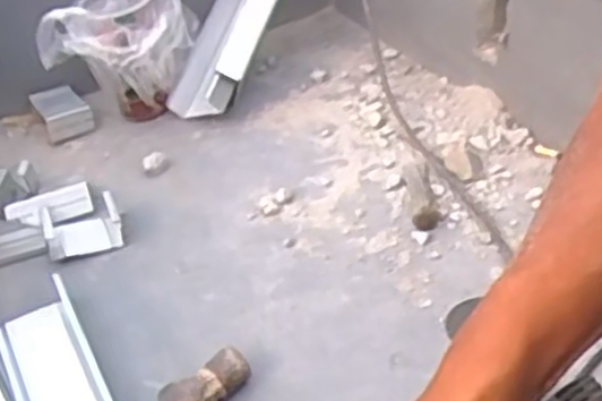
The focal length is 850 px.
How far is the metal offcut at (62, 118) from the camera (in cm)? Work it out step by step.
Edges: (54, 87), (73, 138)
Actual size: about 6.7 cm
Size in pixels = sqrt((73 - 54)^2 + (138 - 87)^2) = 54 px
Distance from the camera = focal length * actual size / size in pixels = 850 * 6.7 / 54 = 105.5 cm
